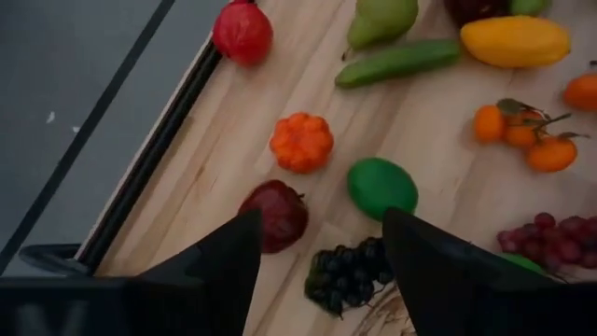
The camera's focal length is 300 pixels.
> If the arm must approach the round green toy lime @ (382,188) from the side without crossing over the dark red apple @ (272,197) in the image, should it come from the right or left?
right
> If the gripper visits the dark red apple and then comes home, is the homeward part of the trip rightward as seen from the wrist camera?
yes
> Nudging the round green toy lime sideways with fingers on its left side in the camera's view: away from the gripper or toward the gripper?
away from the gripper
